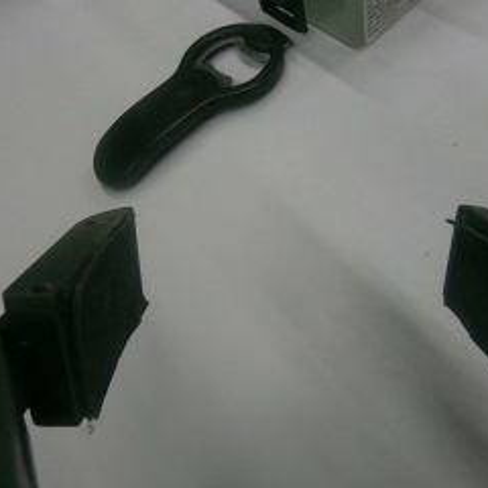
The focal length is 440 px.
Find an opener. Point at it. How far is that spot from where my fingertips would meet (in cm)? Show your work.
Where the fingertips would meet: pixel (296, 269), depth ≈ 11.2 cm
Opener: pixel (181, 96), depth ≈ 18.3 cm
Ahead = object depth − fingertip depth = 18.3 − 11.2 = 7.1 cm
Right of the fingertips ≈ -4.2 cm
Down from the fingertips ≈ -6.7 cm
Total distance = √(ahead² + right² + down²) = √(7.1² + (-4.2)² + (-6.7)²) = 10.6 cm
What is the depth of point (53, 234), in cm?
18.1
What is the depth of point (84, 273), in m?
0.072
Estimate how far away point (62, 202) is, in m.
0.188
